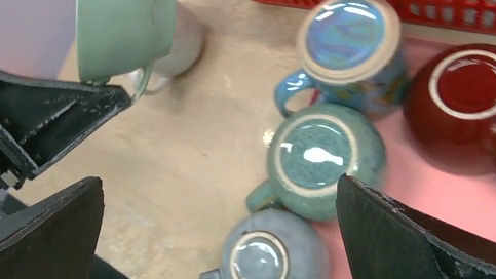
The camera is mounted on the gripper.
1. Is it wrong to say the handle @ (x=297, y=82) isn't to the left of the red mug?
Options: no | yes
yes
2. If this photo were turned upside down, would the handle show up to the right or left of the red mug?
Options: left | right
right
